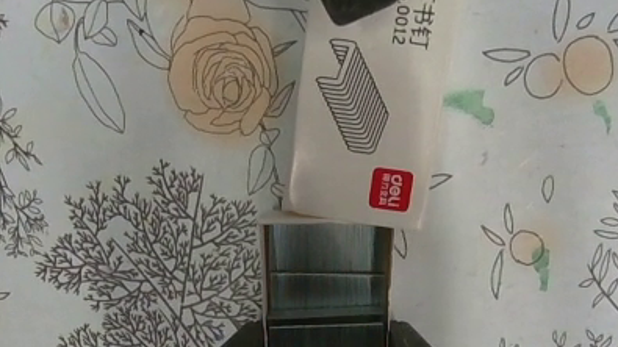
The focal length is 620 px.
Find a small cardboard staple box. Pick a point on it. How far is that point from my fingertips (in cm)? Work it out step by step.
Where the fingertips would meet: pixel (326, 336), depth ≈ 14.9 cm
Small cardboard staple box: pixel (371, 85), depth ≈ 12.5 cm
Ahead = object depth - fingertip depth = 12.5 - 14.9 = -2.4 cm
Right of the fingertips ≈ 0.9 cm
Down from the fingertips ≈ -5.4 cm
Straight-line distance = √(ahead² + right² + down²) = √((-2.4)² + 0.9² + (-5.4)²) = 6.0 cm
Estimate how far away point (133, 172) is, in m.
0.149
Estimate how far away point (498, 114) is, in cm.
14.0
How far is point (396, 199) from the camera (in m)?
0.129
